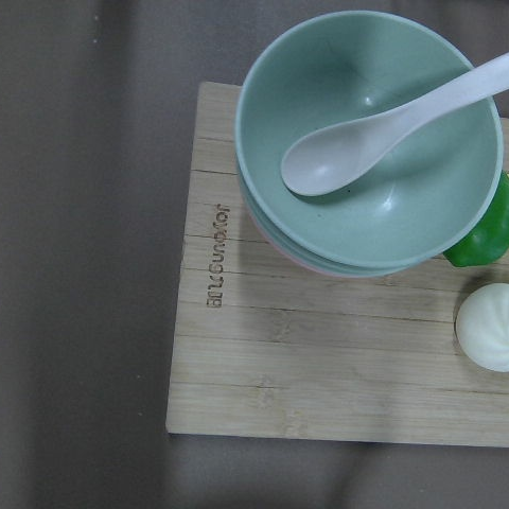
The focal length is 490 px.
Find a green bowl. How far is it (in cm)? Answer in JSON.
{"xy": [341, 66], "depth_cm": 28.1}
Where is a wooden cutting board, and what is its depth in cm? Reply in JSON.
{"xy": [301, 354], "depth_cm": 34.0}
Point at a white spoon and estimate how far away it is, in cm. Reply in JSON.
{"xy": [330, 158], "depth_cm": 28.3}
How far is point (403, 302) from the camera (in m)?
0.351
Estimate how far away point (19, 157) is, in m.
0.334
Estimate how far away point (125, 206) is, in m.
0.339
